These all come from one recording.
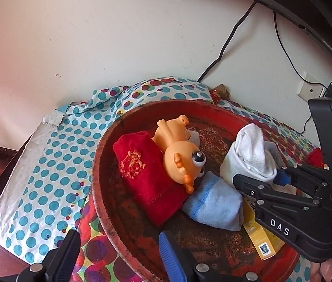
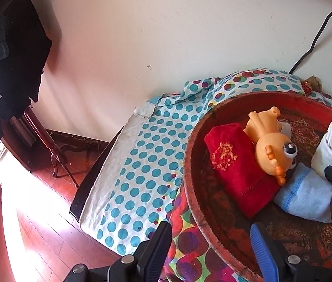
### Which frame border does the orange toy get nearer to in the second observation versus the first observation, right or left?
Right.

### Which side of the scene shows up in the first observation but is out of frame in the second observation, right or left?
Right.

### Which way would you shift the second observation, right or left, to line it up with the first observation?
Left.

